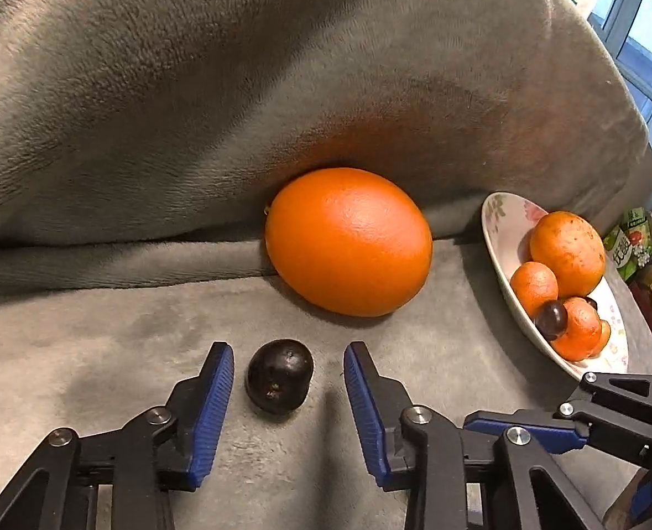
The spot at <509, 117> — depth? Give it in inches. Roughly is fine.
6
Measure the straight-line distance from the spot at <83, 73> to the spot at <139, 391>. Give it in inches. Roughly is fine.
4
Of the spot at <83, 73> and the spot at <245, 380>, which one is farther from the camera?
spot at <245, 380>
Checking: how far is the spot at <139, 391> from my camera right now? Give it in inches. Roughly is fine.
4
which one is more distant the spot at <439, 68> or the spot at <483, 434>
spot at <439, 68>
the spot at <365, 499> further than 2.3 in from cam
Yes.
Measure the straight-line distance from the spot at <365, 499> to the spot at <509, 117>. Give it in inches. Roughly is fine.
8
